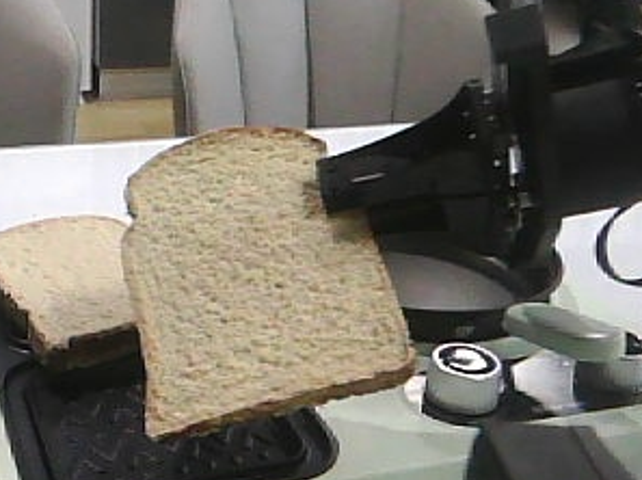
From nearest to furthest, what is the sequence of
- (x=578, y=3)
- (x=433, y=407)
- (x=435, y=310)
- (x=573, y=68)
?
(x=573, y=68) → (x=578, y=3) → (x=433, y=407) → (x=435, y=310)

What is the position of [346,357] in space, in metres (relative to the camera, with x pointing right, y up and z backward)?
(0.009, -0.043, -0.392)

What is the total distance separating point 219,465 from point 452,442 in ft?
0.34

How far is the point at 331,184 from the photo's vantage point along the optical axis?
424 millimetres

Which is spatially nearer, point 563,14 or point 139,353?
point 563,14

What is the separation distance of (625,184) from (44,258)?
30.2 cm

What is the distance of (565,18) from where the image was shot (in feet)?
1.45

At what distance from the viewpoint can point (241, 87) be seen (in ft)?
4.64

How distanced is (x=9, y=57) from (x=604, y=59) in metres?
0.97

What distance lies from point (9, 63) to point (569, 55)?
3.155 feet

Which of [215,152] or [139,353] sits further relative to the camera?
[139,353]

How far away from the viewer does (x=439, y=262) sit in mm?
651

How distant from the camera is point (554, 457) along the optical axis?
4.15 inches

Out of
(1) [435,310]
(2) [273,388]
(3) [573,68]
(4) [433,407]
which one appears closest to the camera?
(2) [273,388]

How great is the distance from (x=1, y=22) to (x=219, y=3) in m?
0.28

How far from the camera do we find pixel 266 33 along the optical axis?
1429 mm

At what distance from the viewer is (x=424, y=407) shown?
493mm

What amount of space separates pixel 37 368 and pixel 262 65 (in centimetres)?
98.8

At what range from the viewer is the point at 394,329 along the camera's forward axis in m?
0.40

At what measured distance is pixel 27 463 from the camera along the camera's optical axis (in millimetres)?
428

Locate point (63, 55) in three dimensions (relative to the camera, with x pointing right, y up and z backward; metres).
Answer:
(-0.303, 0.219, -1.231)

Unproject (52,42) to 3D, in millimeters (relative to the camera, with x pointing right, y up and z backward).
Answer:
(-316, 234, -1230)
